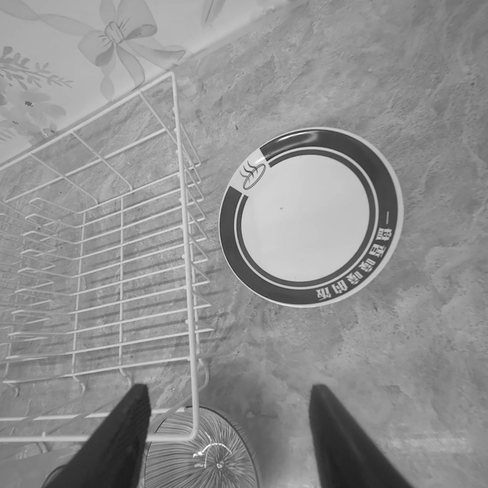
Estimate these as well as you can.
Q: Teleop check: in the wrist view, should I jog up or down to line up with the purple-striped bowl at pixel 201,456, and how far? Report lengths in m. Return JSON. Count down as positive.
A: {"down_m": 0.226}
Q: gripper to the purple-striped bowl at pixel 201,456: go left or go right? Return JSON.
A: {"estimate": "left"}
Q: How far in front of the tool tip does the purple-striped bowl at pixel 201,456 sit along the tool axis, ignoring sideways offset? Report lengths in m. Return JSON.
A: {"estimate_m": 0.099}
